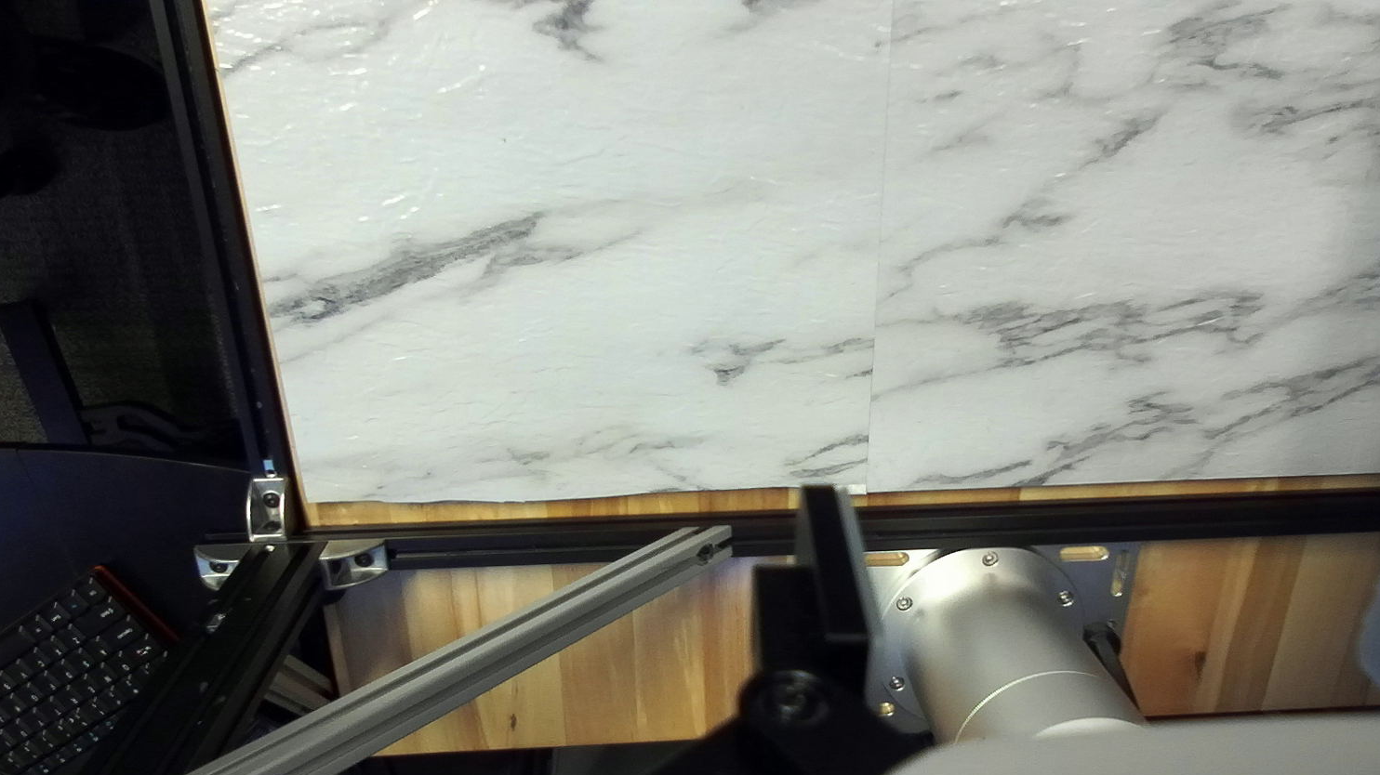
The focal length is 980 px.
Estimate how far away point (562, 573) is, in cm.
55.6
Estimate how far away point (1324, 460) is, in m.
0.564
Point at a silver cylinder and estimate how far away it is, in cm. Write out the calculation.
Position in the image: (1004, 670)
Opposite edges: (921, 703), (1072, 624)
Size in the image = sqrt((1072 - 921)^2 + (703 - 624)^2) = 170 px
Physical size: about 8.9 cm
Depth = focal length * physical size / size in the image = 980 * 8.9 / 170 = 51.3 cm
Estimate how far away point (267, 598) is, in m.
0.464
